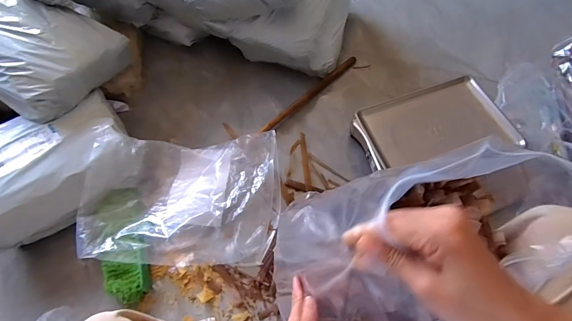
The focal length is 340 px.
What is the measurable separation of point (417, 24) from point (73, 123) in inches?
42.64

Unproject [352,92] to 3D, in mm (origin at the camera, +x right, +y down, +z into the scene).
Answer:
(206, -209, 1034)

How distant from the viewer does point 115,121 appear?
0.865 m

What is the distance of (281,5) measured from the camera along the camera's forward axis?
81.1cm

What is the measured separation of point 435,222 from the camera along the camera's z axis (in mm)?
224

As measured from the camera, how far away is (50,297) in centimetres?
78.8

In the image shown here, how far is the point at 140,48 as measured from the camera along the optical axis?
1.119 meters

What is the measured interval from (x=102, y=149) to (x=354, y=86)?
72.2 cm

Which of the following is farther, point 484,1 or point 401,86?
point 484,1

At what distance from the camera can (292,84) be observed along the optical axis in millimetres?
1012

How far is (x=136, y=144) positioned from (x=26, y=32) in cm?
37.5

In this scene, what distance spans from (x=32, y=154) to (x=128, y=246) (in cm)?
32.9

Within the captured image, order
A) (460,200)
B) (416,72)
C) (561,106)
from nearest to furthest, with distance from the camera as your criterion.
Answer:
(460,200), (561,106), (416,72)

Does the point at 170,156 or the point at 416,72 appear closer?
the point at 170,156

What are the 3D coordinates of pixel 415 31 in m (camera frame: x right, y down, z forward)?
(0.424, -0.422, 1.098)

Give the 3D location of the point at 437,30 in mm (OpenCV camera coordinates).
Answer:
(504, -434, 1116)

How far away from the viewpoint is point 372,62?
1.052 metres

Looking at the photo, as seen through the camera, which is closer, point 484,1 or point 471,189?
point 471,189

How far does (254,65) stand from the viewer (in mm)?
1032

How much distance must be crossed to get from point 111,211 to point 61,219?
0.117m

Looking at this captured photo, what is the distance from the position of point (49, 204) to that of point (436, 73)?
1.087 m

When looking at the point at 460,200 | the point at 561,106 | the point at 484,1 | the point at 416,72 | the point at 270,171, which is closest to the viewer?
the point at 460,200

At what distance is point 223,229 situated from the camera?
763mm
